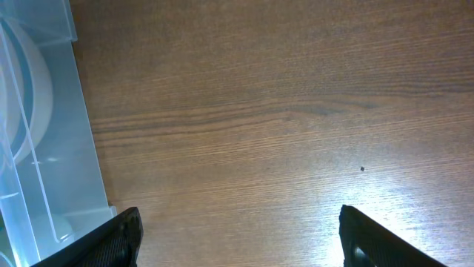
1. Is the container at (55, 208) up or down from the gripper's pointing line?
down
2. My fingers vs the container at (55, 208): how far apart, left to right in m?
left 0.230
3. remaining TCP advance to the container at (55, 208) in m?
0.163
